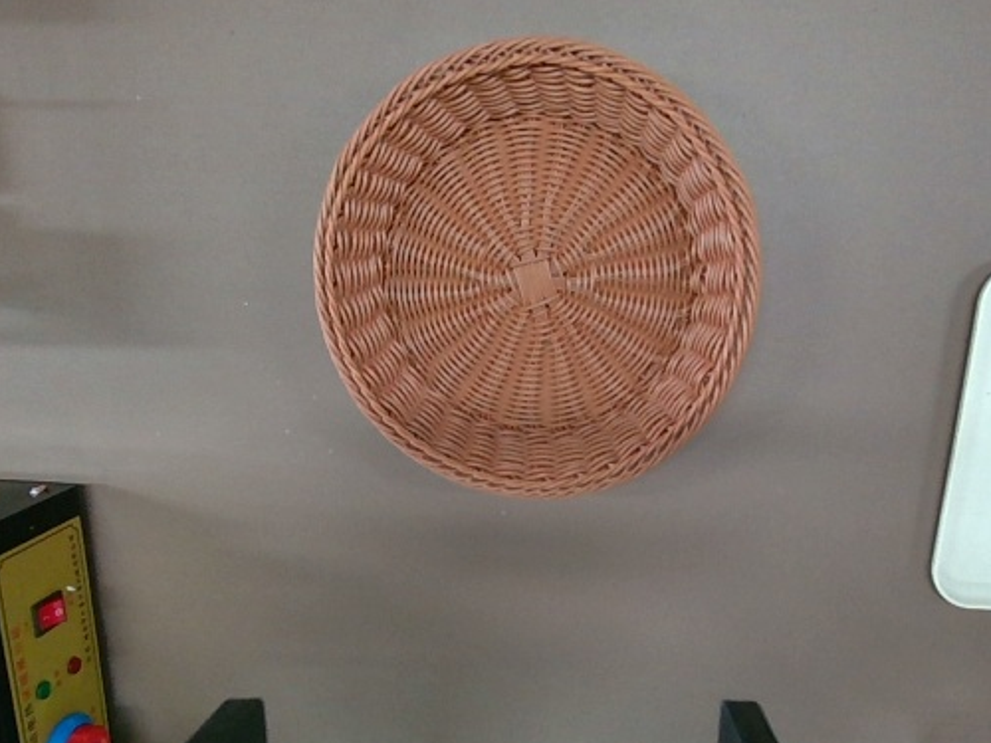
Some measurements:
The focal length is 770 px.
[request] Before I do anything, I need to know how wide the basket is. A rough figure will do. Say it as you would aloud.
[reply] Eleven inches.
